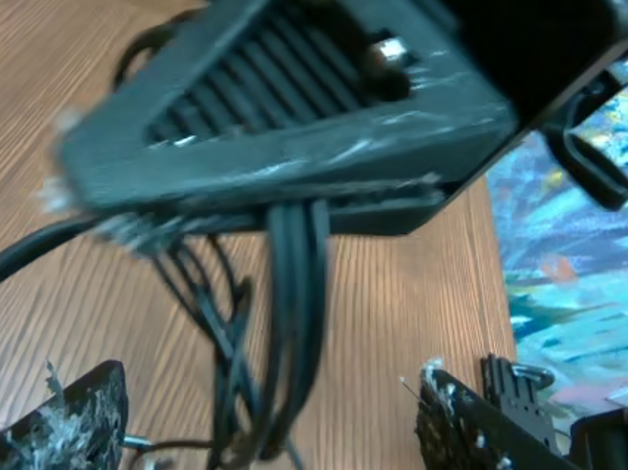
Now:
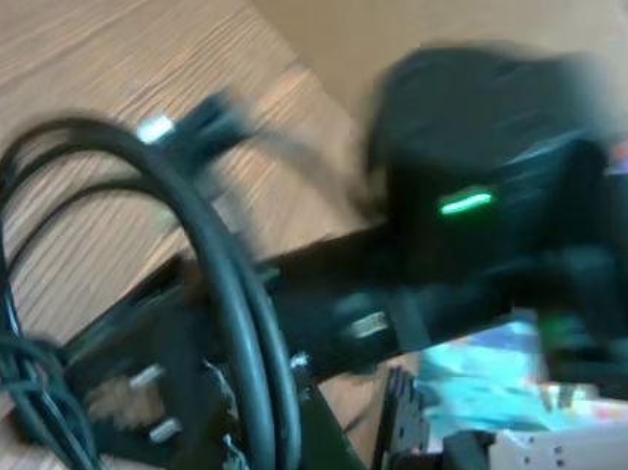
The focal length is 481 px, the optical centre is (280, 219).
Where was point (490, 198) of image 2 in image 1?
moved
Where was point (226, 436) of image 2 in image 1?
on the gripper
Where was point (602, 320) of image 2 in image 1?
moved
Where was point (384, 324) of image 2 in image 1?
moved
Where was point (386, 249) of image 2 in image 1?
moved
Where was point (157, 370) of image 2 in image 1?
moved
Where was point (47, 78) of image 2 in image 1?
out of view
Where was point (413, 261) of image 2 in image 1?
moved
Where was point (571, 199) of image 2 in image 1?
moved
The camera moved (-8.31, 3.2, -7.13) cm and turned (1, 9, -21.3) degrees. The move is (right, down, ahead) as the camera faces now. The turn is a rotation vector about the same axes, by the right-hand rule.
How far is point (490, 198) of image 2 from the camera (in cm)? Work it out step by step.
Same point in image 1: it moved, so can't triangulate
Depth ≈ 13.6 cm
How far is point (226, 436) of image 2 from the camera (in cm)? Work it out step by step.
Same point in image 1: it moves with the camera, so can't triangulate
Depth ≈ 6.5 cm
